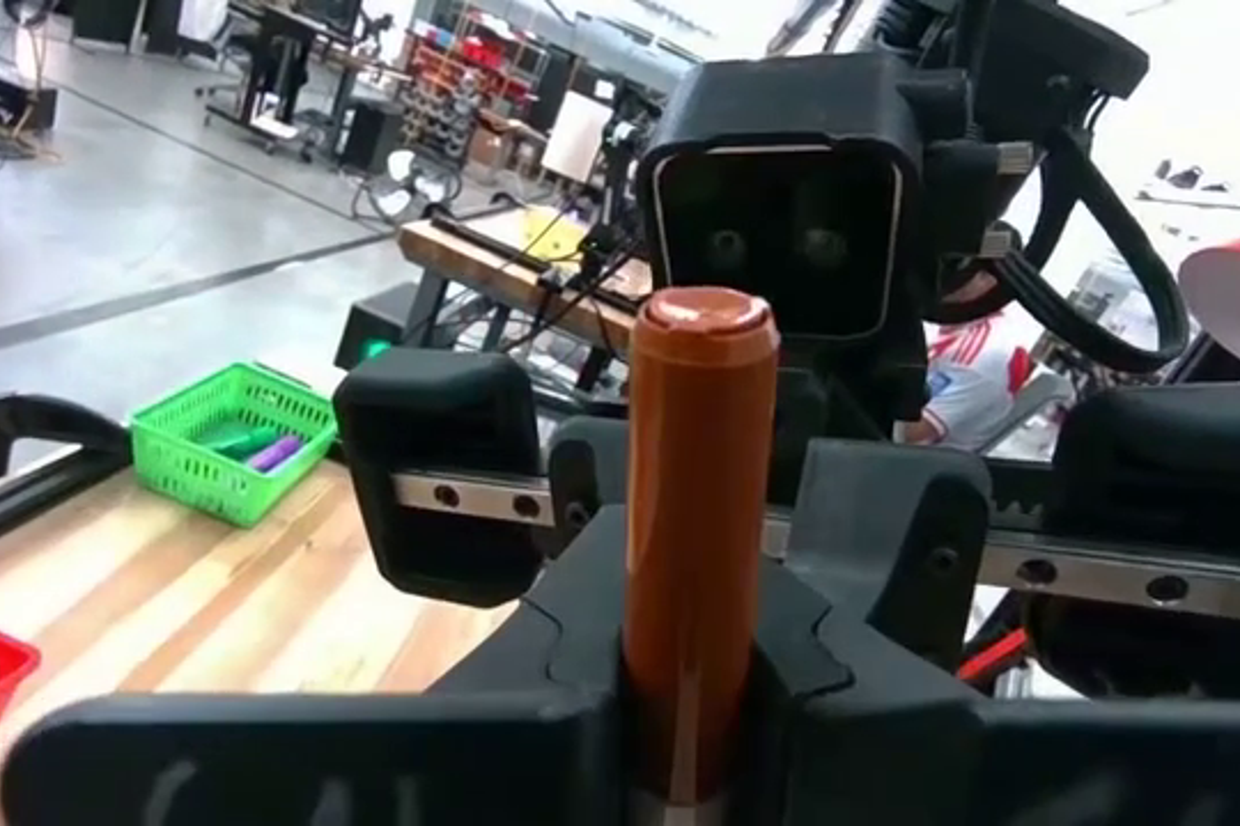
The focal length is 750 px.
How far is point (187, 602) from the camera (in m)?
0.481
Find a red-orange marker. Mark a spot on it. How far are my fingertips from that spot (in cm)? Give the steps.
Where the fingertips would meet: at (666, 550), depth: about 11.0 cm
Red-orange marker: at (696, 517), depth: about 6.4 cm
Forward = object depth - fingertip depth = 6.4 - 11.0 = -4.6 cm
Right of the fingertips: about -0.2 cm
Down from the fingertips: about -1.1 cm
Straight-line distance = sqrt(forward^2 + right^2 + down^2) = sqrt((-4.6)^2 + (-0.2)^2 + (-1.1)^2) = 4.7 cm
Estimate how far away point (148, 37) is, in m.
5.388
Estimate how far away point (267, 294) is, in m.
3.494
